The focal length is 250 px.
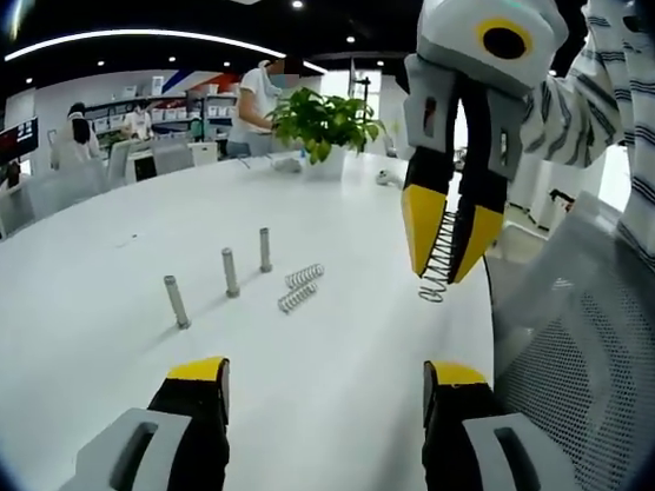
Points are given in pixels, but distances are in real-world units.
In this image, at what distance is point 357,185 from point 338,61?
592.5 centimetres

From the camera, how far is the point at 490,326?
0.798ft

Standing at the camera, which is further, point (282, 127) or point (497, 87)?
point (282, 127)

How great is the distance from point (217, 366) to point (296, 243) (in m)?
0.313

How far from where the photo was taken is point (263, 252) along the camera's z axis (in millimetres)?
308

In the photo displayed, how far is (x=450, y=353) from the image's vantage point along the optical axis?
0.690 feet

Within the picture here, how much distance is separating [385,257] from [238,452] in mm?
329

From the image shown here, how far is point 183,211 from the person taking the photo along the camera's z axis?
504 mm

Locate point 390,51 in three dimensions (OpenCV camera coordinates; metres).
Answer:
(1.298, -4.090, 3.941)

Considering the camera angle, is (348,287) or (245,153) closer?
(348,287)

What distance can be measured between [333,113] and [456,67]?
70.5cm

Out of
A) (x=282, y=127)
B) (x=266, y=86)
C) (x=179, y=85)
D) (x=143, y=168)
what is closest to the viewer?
(x=282, y=127)

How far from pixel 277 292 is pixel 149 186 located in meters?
0.800

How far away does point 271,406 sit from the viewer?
0.156 metres

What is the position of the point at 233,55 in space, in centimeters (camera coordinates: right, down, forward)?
(-229.3, -461.6, 445.3)

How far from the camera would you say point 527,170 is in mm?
3748

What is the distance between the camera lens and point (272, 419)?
0.479 feet

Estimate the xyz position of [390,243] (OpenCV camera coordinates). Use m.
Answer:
(0.110, -0.004, 0.429)

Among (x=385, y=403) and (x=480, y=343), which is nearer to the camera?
(x=385, y=403)

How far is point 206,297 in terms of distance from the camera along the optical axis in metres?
0.261

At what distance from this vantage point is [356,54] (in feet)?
13.954

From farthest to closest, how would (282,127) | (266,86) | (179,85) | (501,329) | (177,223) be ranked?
(179,85), (266,86), (282,127), (177,223), (501,329)

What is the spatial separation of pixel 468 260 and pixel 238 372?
19.0cm
